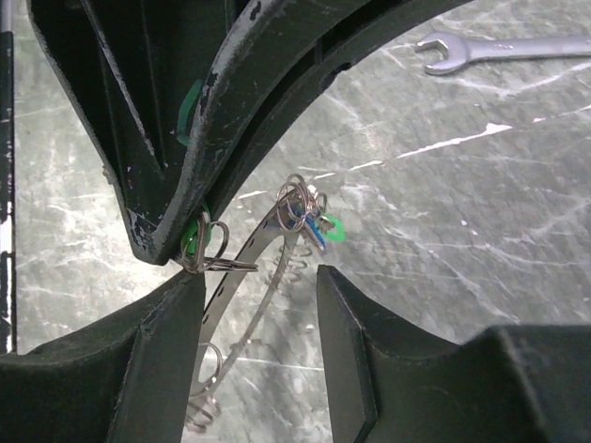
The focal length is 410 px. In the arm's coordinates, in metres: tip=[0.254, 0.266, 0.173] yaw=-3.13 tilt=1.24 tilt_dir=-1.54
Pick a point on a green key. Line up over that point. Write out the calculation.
Green key: at (194, 236)
Where the gripper would land: (288, 328)
Error right in the image: about -0.016 m
Error up in the image: about 0.004 m
Image right, in the arm's axes = (cos(yaw), sin(yaw)) = (cos(-3.13), sin(-3.13)) = (-1.000, -0.012)
Image up, in the arm's axes = (-sin(yaw), cos(yaw)) = (0.012, -1.000)
Move = error right * image right + error up * image up = -0.016 * (-1.000, -0.012) + 0.004 * (0.012, -1.000) = (0.016, -0.004) m
Target = tip + move = (0.254, 0.266) + (0.016, -0.004) = (0.270, 0.262) m
Distance to move = sqrt(0.016^2 + (-0.004)^2) = 0.016 m
Already lined up (within 0.02 m)? 0.016 < 0.02, so yes
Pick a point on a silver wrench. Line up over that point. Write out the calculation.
Silver wrench: at (529, 45)
Where the gripper would land: (288, 328)
Error right in the image: about 0.219 m
Error up in the image: about 0.242 m
Image right, in the arm's axes = (cos(yaw), sin(yaw)) = (cos(-3.13), sin(-3.13)) = (-1.000, -0.012)
Image up, in the arm's axes = (-sin(yaw), cos(yaw)) = (0.012, -1.000)
Move = error right * image right + error up * image up = 0.219 * (-1.000, -0.012) + 0.242 * (0.012, -1.000) = (-0.216, -0.245) m
Target = tip + move = (0.254, 0.266) + (-0.216, -0.245) = (0.038, 0.021) m
Distance to move = sqrt((-0.216)^2 + (-0.245)^2) = 0.327 m
Already lined up (within 0.02 m)? 0.327 >= 0.02, so no
